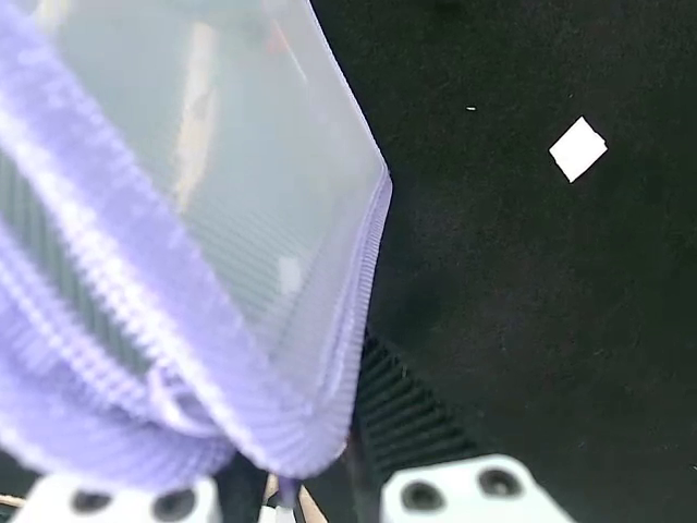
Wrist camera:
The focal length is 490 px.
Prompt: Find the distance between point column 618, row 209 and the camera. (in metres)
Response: 0.258

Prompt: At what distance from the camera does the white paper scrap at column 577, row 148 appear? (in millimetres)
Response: 251

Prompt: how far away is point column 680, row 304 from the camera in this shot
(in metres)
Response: 0.268

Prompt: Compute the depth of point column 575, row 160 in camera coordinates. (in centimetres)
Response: 25.2

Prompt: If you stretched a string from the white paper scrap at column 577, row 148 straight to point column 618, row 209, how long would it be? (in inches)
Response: 1.5

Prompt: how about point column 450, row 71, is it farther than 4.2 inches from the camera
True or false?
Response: true

